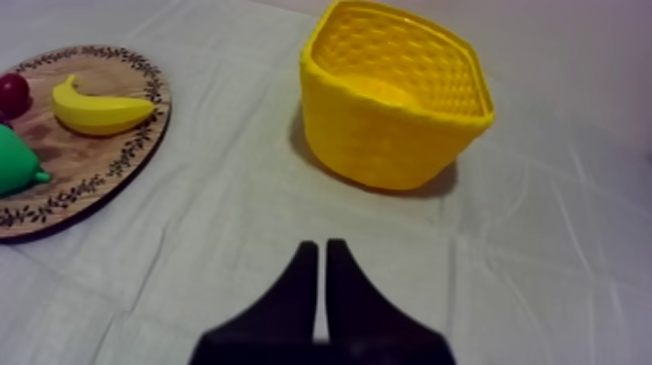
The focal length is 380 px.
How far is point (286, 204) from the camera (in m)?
0.326
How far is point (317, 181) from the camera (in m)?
0.352
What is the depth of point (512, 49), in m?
0.572
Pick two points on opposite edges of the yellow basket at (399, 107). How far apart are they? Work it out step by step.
True size: about 15.6 cm
Opposite edges: (302, 56), (470, 140)
Apparent size = sqrt((470 - 302)^2 + (140 - 56)^2) = 188 px
